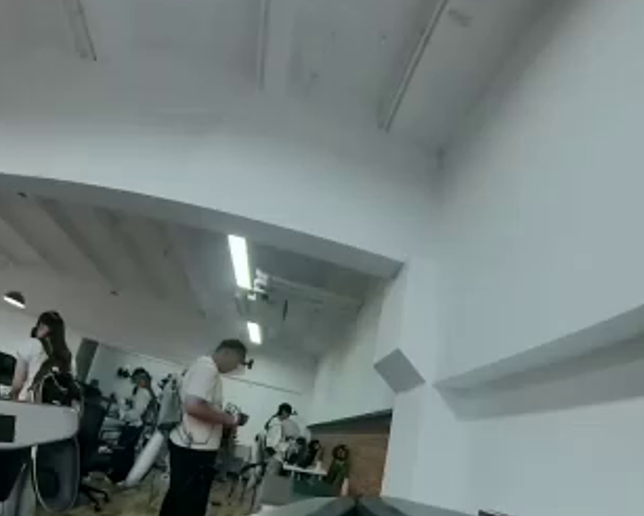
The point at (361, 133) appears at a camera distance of 2.17m.
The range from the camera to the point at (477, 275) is 1.21m.
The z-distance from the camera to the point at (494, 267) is 1.11m.
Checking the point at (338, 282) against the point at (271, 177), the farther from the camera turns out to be the point at (338, 282).
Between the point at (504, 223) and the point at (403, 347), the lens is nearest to the point at (504, 223).
